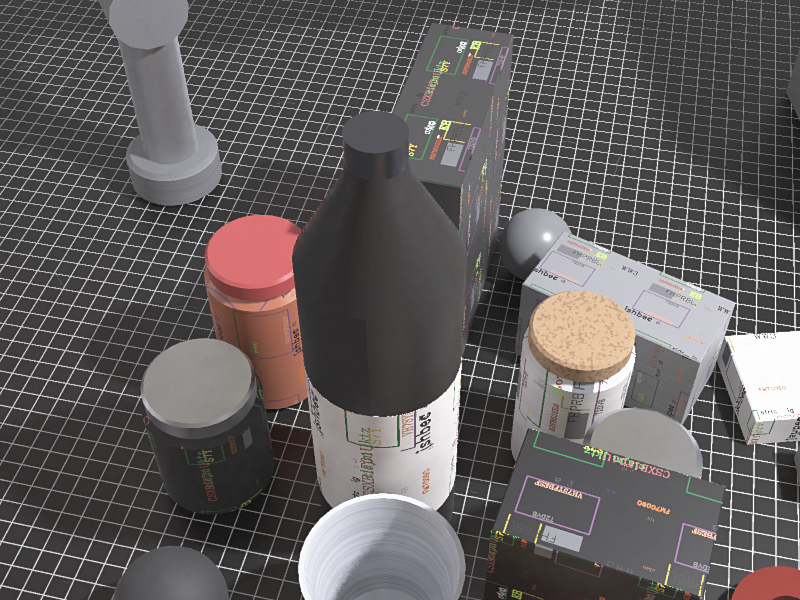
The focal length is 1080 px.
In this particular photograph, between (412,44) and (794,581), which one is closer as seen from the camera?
(794,581)

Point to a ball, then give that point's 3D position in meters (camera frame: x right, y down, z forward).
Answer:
(529, 239), at (0.097, -0.045, 0.806)

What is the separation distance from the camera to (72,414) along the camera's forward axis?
2.506ft

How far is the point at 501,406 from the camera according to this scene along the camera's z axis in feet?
2.511

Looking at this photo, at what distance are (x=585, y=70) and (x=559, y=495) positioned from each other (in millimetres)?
608

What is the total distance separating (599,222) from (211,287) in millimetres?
352

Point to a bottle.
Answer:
(381, 325)

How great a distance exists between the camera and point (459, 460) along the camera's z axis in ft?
2.412

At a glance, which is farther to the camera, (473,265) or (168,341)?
(168,341)

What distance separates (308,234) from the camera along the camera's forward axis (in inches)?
20.72

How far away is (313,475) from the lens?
728 mm

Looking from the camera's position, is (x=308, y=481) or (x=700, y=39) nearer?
(x=308, y=481)

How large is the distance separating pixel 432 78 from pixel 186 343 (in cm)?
23.2

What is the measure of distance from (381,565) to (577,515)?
179 millimetres

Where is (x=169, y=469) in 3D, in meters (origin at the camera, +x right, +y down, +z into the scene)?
(-0.144, 0.106, 0.674)

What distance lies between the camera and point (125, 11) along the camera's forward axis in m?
0.768

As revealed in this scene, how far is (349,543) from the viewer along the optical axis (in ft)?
2.070

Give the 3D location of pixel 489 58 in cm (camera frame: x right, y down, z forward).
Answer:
(5.9, -16.0, 71.2)

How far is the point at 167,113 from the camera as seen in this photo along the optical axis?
854mm
